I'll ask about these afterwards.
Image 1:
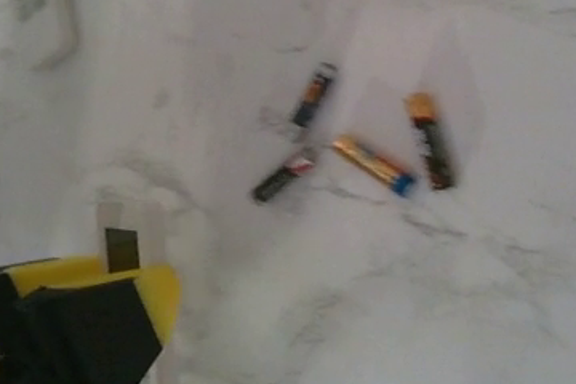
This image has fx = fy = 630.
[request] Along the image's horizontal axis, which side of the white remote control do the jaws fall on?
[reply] Right.
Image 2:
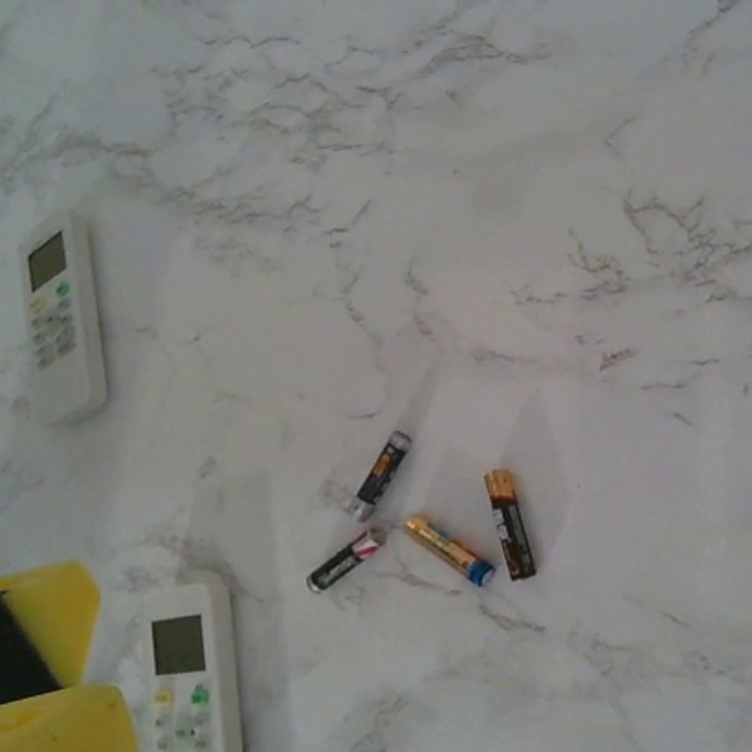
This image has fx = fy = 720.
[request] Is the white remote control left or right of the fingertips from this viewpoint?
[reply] Left.
